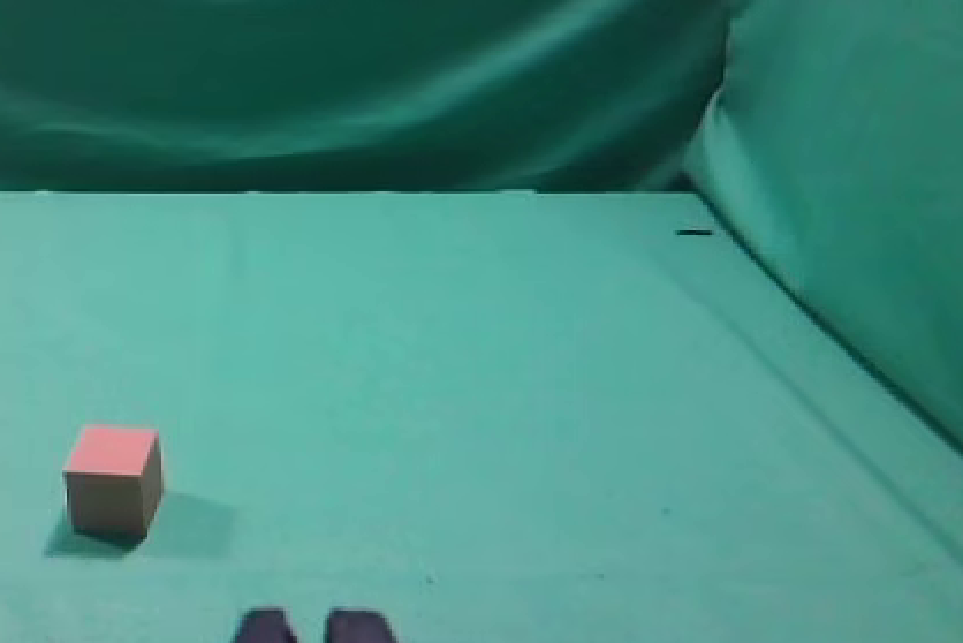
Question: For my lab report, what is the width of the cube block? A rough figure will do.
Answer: 4 centimeters

